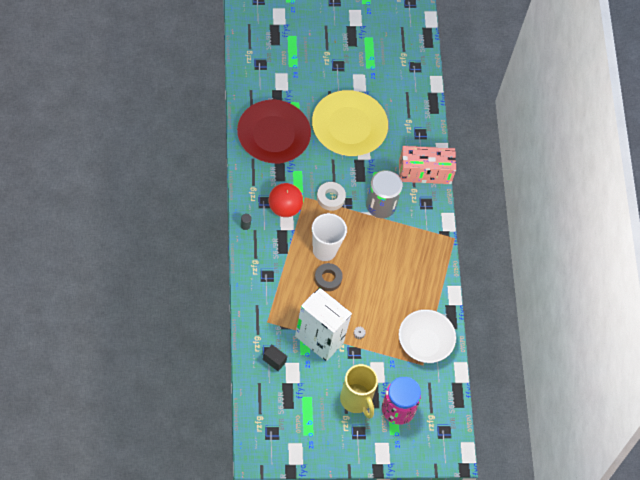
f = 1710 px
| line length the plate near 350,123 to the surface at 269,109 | 0.20 m |
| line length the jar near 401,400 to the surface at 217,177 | 1.24 m |
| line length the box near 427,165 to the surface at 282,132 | 0.37 m |
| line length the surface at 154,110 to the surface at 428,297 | 1.23 m |
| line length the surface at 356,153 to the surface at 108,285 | 0.86 m |
